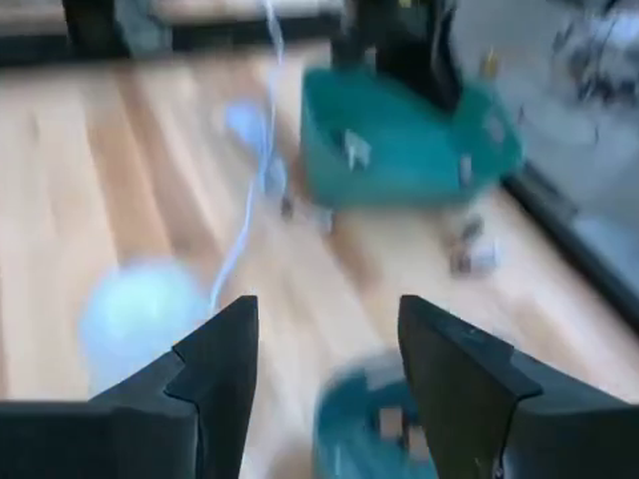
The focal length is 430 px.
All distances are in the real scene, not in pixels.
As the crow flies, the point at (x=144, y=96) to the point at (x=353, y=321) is 13.6 inches.
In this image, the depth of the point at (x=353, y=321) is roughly 14.0 inches.
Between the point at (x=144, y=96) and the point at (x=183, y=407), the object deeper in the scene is the point at (x=144, y=96).
